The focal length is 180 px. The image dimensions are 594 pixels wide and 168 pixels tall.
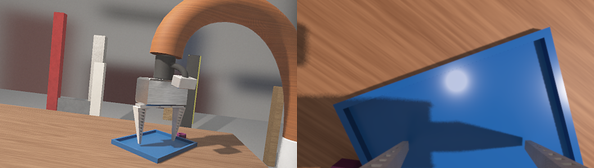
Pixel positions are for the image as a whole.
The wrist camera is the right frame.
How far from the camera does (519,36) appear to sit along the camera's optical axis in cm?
14.2

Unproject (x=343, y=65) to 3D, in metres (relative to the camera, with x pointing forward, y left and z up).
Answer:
(0.151, 0.079, 0.013)

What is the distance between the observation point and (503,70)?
142mm

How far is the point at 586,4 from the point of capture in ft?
0.453

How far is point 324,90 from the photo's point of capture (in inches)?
6.04

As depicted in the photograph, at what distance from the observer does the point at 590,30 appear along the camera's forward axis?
13.9cm

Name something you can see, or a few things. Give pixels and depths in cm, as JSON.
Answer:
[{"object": "nut", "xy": [340, 167], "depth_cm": 14.3}, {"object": "tray", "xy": [469, 124], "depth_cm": 14.6}]

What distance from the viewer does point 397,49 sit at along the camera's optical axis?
0.485 feet

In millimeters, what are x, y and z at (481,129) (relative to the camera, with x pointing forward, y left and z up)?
(146, -30, -39)

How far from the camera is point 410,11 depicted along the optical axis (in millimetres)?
145

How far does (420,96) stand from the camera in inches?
5.77
